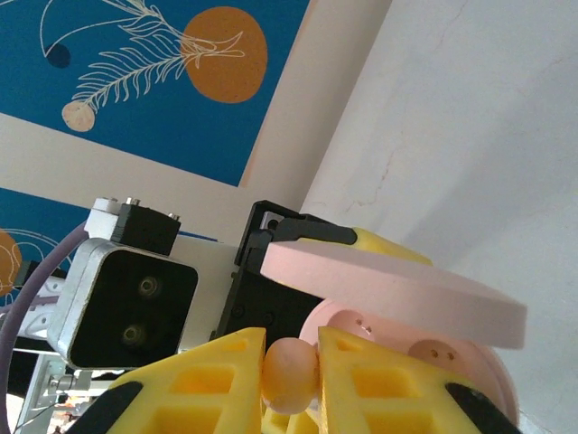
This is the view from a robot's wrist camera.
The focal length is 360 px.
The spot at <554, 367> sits 11.5in from the camera.
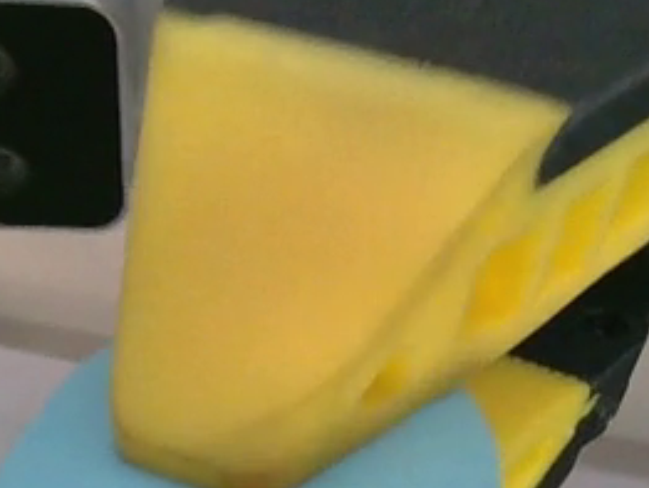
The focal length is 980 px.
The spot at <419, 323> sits 2.9in from the camera.
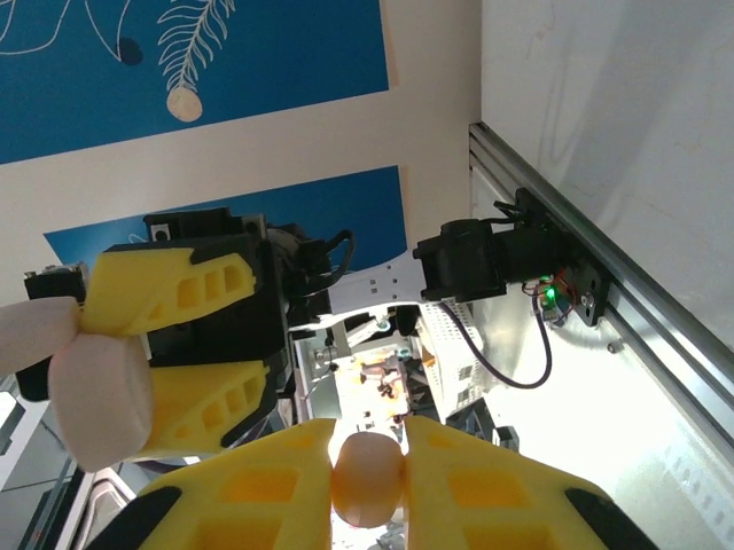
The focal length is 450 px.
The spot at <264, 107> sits 26.7in from the camera.
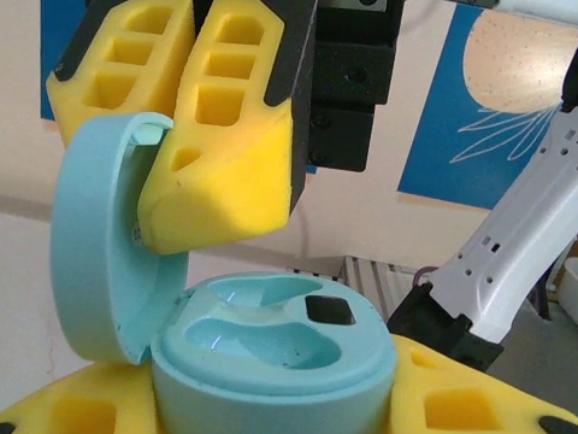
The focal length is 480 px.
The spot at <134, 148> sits 3.2in from the camera.
